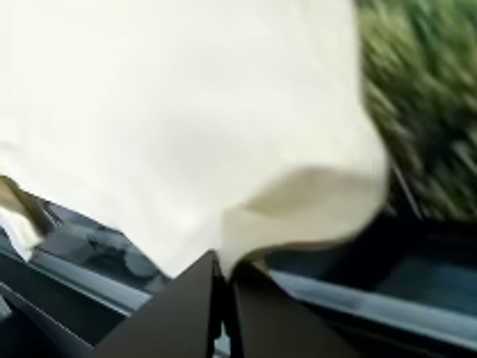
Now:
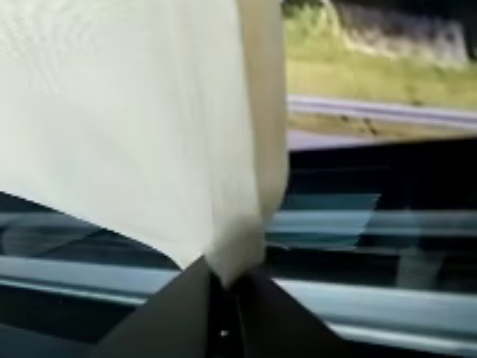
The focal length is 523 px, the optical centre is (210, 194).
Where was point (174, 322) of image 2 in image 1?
on the gripper
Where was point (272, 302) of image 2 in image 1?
on the gripper
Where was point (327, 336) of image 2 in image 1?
on the gripper
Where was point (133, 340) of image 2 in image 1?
on the gripper
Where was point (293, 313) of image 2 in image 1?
on the gripper
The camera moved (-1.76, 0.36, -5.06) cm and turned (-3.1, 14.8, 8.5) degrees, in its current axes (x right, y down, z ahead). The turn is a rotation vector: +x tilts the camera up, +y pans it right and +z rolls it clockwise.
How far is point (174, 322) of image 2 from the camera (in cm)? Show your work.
Match in image 1: it moves with the camera, so can't triangulate
Estimated depth ~ 11.3 cm
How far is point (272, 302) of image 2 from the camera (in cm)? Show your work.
Match in image 1: it moves with the camera, so can't triangulate
Estimated depth ~ 12.4 cm
